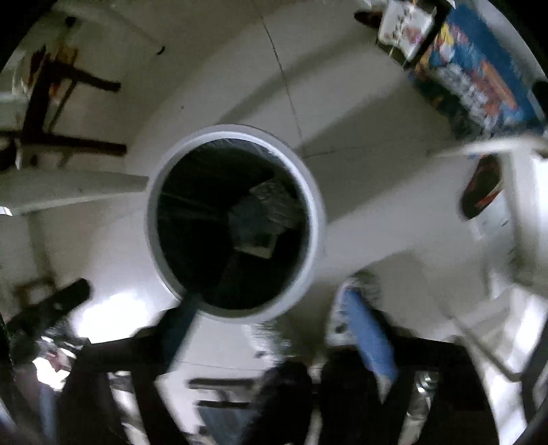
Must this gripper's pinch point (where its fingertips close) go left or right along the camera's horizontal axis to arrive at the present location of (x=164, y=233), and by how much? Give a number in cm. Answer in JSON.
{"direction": "left", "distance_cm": 16.5}

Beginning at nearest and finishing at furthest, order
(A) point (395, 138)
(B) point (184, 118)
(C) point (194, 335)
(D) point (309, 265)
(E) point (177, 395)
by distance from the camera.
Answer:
1. (D) point (309, 265)
2. (A) point (395, 138)
3. (B) point (184, 118)
4. (C) point (194, 335)
5. (E) point (177, 395)

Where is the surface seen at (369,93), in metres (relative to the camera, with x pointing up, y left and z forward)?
(0.346, -0.239, 0.403)

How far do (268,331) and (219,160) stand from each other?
0.392 m

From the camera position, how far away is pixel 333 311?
465mm

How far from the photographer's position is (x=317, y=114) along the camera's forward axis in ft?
1.451

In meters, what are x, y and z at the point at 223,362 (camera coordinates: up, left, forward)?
(-0.443, 0.168, 0.615)

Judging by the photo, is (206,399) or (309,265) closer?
(309,265)

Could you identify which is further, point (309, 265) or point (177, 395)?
point (177, 395)

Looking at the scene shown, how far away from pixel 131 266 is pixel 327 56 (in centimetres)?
91.4

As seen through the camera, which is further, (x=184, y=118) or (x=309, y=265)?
(x=184, y=118)

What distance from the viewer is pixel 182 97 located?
0.505 m

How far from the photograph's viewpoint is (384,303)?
0.475 m

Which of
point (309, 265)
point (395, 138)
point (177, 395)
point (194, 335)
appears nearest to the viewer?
point (309, 265)

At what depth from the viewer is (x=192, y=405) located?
28.36 inches

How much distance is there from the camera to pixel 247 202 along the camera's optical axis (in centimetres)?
42.8

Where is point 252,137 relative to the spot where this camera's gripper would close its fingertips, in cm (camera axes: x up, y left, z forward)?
(14.1, 2.4, 8.8)

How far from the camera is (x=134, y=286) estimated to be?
653 millimetres

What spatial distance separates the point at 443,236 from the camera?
41.6 centimetres

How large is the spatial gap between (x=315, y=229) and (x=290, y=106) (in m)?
0.379

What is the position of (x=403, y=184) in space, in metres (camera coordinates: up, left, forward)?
(0.114, -0.308, 0.425)

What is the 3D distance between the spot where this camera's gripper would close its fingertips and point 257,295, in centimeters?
18.8

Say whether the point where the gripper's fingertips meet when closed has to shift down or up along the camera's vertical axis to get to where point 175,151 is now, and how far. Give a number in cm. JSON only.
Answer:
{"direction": "up", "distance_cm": 14.0}

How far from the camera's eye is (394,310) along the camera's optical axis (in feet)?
1.548

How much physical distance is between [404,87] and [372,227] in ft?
1.286

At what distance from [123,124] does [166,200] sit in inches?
23.84

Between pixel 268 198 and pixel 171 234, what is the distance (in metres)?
0.204
